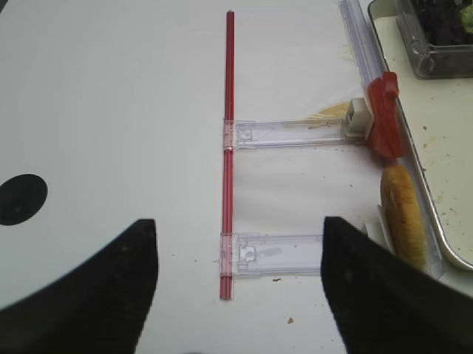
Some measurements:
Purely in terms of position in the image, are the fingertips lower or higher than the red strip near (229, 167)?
Lower
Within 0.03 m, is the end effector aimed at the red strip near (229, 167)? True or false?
False
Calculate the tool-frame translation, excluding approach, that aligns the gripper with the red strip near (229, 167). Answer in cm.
left: 0.7 / down: 7.8
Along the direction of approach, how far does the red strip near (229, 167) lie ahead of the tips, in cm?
25.3
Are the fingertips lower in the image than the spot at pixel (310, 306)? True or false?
False
